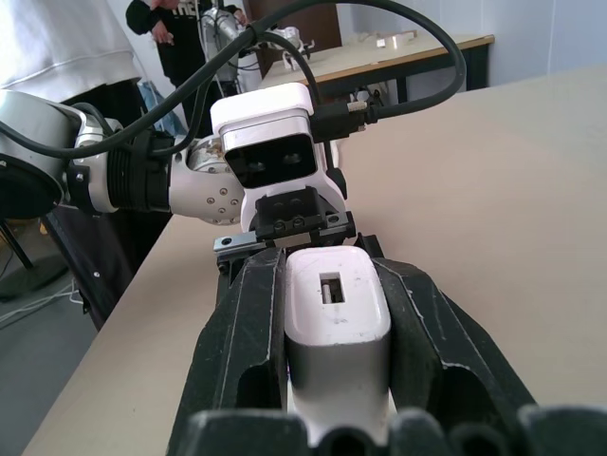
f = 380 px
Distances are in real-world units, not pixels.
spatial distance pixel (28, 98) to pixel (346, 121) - 20.5 cm
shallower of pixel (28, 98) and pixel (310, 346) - pixel (310, 346)
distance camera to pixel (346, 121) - 18.8 cm
